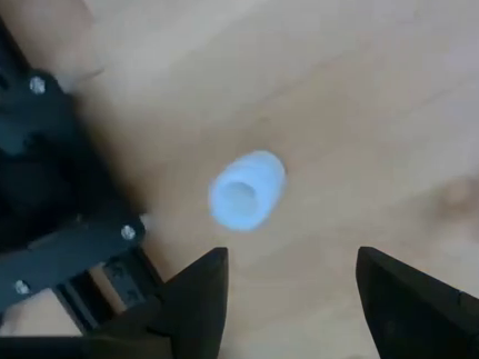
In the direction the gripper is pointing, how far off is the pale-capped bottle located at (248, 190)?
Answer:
About 7.5 cm.
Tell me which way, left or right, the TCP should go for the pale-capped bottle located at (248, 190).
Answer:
That's left.
